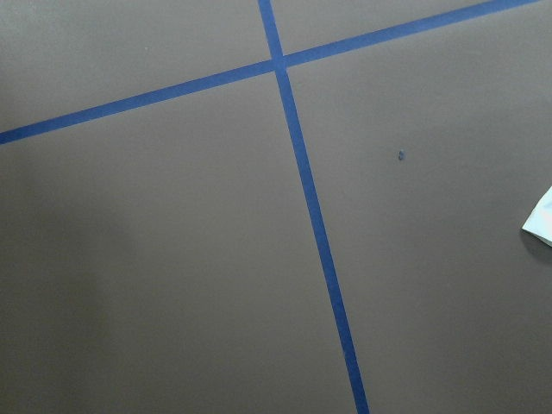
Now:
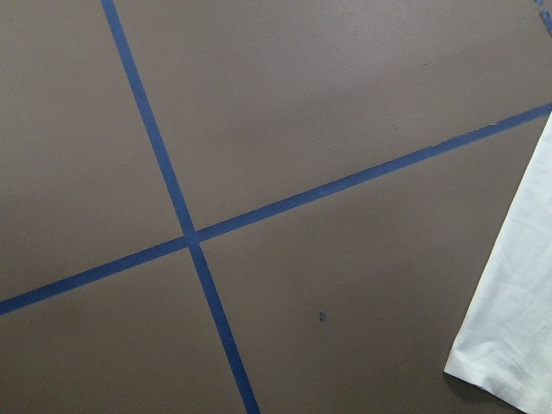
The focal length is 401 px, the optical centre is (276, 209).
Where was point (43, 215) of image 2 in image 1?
[142, 26]
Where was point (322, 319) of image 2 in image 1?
[400, 159]
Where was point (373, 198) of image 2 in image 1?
[478, 38]
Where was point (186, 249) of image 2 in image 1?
[273, 73]
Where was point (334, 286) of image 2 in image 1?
[418, 127]
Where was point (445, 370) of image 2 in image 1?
[523, 227]
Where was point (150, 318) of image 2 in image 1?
[233, 136]
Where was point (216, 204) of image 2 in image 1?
[307, 30]
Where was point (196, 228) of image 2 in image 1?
[284, 53]
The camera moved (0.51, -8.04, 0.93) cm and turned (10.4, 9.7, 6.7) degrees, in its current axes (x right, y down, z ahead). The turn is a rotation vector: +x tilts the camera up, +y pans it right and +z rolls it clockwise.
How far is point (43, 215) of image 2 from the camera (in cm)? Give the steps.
In image 1: (142, 26)
Lens distortion: small
Without the rotation = (142, 26) rotated by (-10.4, -9.7, -6.7) degrees = (55, 118)
Disparity in y = 118 - 215 = -97 px
Pixels from centre = 118 - 209 = -91 px
Depth = (focal length * move down - pixels from centre * move ahead) / disparity = (401 * (-8.04) - (-91) * 0.93) / (-97) = (-3224.04 - (-84.63)) / (-97) = -3139.41 / (-97) = 32.4 cm
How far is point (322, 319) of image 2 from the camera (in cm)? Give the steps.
In image 1: (400, 159)
Lens distortion: small
Without the rotation = (400, 159) rotated by (-10.4, -9.7, -6.7) degrees = (326, 223)
Disparity in y = 223 - 319 = -96 px
Pixels from centre = 223 - 209 = 14 px
Depth = (focal length * move down - pixels from centre * move ahead) / disparity = (401 * (-8.04) - 14 * 0.93) / (-96) = (-3224.04 - 13.02) / (-96) = -3237.06 / (-96) = 33.7 cm
